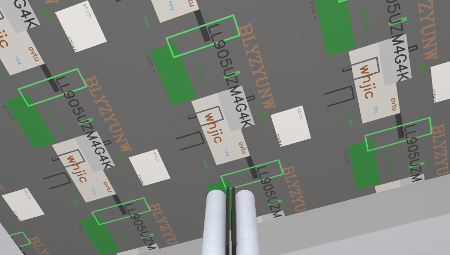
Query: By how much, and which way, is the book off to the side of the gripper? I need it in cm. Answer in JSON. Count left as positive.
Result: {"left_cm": 0.7}
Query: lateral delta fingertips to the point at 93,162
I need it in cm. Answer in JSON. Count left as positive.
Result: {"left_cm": 5.3}
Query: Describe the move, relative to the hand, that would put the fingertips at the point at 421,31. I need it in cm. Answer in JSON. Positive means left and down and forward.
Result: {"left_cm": -6.2, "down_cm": -4.3, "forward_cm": 3.6}
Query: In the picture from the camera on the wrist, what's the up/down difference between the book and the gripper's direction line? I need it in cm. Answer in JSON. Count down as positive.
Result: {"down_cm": -1.4}
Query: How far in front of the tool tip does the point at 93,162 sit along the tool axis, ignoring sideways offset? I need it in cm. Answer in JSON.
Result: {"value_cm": 3.6}
